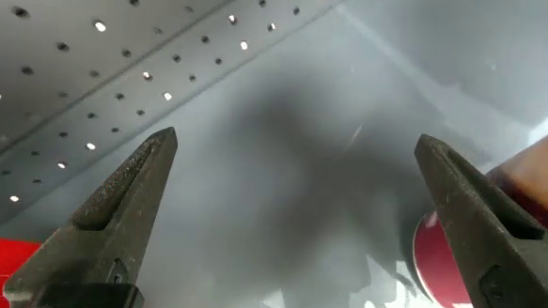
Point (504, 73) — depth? approximately 0.204 meters
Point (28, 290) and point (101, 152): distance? approximately 0.200 meters
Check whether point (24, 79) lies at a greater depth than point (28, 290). yes
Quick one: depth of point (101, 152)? approximately 0.239 meters
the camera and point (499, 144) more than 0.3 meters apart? no
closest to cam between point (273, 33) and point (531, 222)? point (531, 222)
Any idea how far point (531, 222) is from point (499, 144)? approximately 0.131 meters
